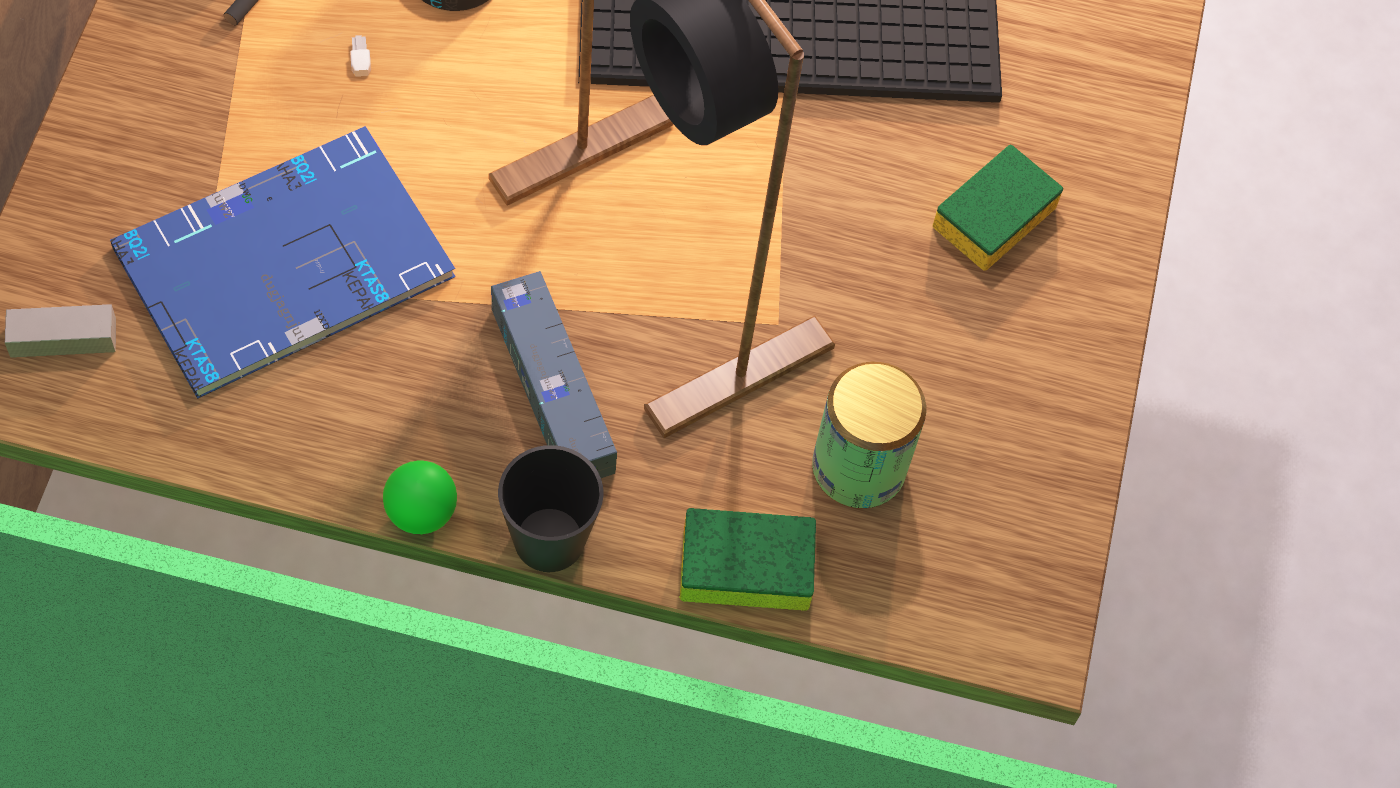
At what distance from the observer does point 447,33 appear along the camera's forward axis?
2023 millimetres

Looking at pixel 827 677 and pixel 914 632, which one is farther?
pixel 827 677

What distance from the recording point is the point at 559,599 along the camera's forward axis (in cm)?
250.6

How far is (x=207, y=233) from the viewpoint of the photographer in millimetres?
1901

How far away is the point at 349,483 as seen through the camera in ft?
5.989

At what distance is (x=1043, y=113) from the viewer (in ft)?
6.651

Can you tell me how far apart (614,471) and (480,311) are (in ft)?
0.584

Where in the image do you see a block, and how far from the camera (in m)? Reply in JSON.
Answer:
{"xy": [60, 330], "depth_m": 1.841}

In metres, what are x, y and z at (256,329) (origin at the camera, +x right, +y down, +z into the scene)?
(-0.346, -0.050, 1.865)

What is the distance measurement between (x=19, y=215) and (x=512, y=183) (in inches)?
15.55

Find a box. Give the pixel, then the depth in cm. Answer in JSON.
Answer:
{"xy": [551, 370], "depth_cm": 183.7}

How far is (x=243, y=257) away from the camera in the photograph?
1894 mm

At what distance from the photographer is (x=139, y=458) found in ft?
5.981

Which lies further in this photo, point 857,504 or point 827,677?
point 827,677

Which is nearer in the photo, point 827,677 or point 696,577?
point 696,577

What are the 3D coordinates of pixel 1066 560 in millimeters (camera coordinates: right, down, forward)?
(282, 128, 1836)

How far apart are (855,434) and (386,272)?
0.411 meters

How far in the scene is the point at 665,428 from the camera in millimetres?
1851

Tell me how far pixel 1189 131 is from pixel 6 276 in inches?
58.71
